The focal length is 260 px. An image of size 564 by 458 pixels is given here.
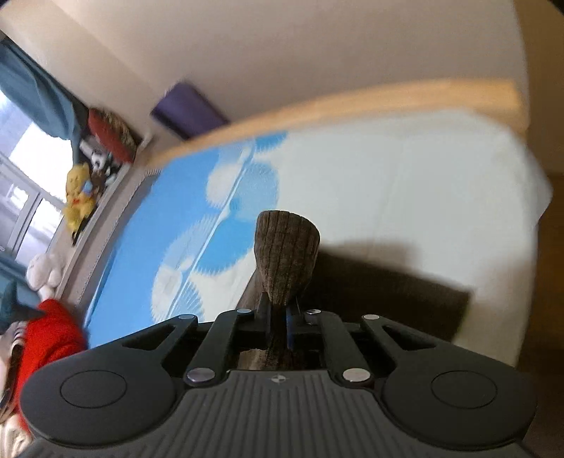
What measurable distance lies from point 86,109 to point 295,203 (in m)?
1.799

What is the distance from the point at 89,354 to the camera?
2.12 inches

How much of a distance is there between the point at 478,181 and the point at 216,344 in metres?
0.314

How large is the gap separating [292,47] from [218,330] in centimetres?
90.2

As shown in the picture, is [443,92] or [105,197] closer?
[443,92]

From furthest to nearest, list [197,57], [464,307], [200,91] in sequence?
[200,91]
[197,57]
[464,307]

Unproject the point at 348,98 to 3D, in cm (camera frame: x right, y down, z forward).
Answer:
(12.5, -26.6, 44.7)

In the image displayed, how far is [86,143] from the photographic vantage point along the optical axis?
128.6 cm

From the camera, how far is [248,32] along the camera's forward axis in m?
0.692

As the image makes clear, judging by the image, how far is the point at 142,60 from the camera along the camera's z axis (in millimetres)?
953

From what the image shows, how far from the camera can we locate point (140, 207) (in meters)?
1.005

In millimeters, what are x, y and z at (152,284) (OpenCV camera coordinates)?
(-324, 117, 590)

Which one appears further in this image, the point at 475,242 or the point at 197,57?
the point at 197,57

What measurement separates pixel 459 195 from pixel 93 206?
1.605 meters

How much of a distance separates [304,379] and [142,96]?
5.063 feet

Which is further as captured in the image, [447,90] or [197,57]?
[197,57]

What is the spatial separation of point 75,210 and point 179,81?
0.948 m

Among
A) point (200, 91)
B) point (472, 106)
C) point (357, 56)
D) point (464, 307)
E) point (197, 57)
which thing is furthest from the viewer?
point (200, 91)

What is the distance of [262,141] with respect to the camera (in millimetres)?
581

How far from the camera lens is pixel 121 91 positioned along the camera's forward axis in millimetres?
1049

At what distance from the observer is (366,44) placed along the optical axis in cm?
58.2

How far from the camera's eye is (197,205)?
626 millimetres

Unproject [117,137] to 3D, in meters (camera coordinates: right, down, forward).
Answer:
(-0.862, -0.519, 1.106)
